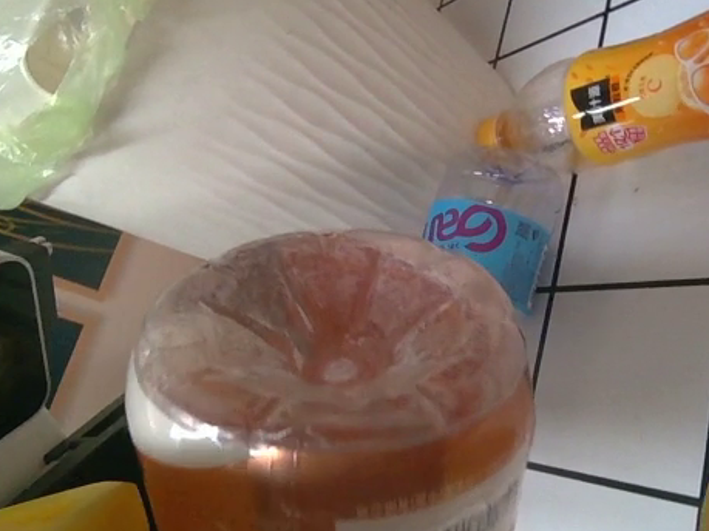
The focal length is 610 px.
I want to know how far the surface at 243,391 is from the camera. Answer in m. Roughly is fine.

Looks like 0.08 metres.

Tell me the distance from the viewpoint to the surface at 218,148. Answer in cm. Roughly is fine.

Depth: 32 centimetres.

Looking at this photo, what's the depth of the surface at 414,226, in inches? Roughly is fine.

The depth is 15 inches.

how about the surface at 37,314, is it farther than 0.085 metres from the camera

yes

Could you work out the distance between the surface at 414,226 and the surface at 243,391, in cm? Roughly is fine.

They're about 31 centimetres apart.

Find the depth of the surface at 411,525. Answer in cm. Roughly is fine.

It's about 7 centimetres away.

